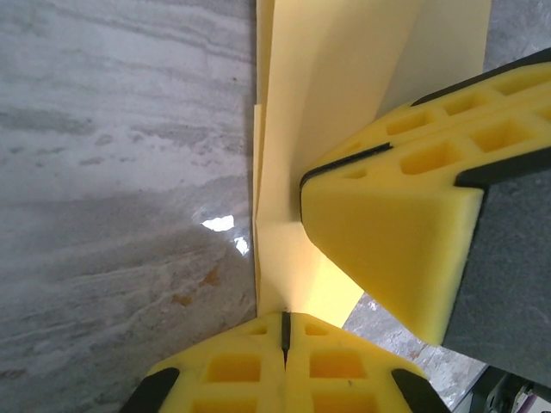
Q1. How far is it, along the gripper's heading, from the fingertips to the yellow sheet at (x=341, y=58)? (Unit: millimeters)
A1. 19

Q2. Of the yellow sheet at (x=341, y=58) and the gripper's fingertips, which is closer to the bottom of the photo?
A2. the gripper's fingertips

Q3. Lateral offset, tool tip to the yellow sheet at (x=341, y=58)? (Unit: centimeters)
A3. right: 1.3

